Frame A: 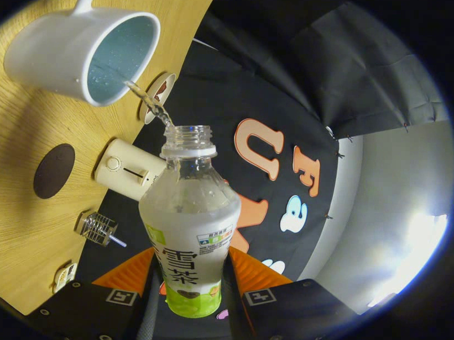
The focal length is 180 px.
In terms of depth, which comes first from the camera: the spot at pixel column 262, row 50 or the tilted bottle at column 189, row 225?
tilted bottle at column 189, row 225
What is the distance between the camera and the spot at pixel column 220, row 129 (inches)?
29.0
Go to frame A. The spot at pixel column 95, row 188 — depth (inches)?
14.4
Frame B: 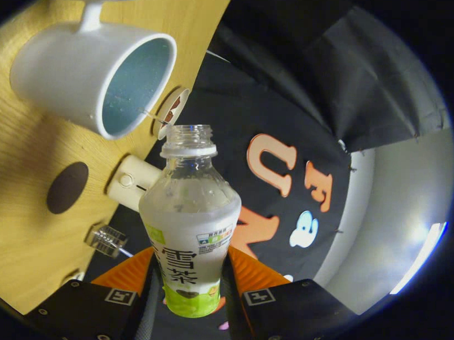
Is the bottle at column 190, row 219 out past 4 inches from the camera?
Nope.
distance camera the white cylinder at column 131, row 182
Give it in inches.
13.8
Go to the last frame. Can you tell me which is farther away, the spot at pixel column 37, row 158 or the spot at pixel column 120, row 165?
spot at pixel column 120, row 165
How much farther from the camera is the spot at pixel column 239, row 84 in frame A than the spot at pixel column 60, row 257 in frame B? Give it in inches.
24.6
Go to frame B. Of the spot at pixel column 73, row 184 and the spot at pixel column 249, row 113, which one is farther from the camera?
spot at pixel column 249, row 113
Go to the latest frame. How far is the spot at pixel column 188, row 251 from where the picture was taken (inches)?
3.3
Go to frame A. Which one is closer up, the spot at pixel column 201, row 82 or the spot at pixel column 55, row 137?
spot at pixel column 55, row 137
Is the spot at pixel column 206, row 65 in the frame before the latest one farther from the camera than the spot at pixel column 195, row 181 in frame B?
Yep.
